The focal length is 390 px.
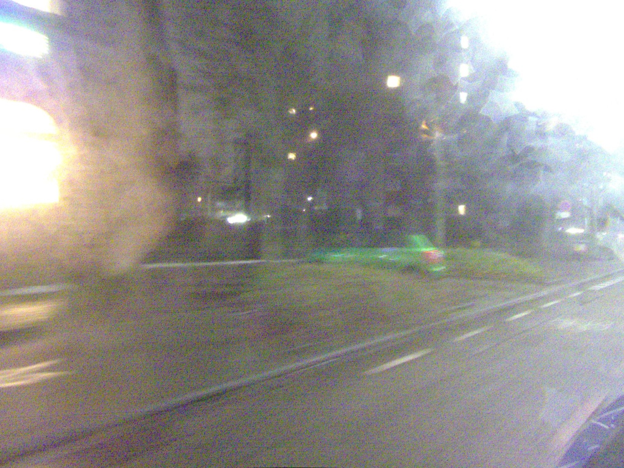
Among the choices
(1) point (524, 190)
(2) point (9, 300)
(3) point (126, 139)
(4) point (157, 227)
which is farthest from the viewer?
(1) point (524, 190)

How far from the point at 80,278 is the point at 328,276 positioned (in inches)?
193

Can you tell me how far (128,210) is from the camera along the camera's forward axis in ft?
36.9

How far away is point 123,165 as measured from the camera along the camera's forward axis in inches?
411

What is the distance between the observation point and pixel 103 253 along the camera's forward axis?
8.96m

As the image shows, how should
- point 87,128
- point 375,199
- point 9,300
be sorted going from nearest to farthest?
1. point 9,300
2. point 87,128
3. point 375,199

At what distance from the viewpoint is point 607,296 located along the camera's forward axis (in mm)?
9536

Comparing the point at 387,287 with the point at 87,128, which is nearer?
the point at 387,287

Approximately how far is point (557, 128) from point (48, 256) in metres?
24.8

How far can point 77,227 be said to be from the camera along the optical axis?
8.59 m

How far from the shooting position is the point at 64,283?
698 centimetres

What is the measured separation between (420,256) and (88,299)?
7.31 metres

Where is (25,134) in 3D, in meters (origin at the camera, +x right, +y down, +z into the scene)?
(-6.21, -2.07, 8.09)

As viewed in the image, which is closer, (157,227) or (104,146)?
(104,146)

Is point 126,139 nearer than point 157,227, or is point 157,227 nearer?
point 126,139

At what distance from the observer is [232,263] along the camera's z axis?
13508mm

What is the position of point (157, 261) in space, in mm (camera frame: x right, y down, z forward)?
(-4977, 859, 12246)

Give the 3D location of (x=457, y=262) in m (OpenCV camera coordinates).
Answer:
(4.85, 0.91, 13.20)

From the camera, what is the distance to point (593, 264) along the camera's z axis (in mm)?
17629

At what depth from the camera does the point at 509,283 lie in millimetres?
11021

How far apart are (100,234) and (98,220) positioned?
1.07 feet

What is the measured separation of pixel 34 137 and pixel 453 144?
32.9m

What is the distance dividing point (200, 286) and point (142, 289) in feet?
4.17
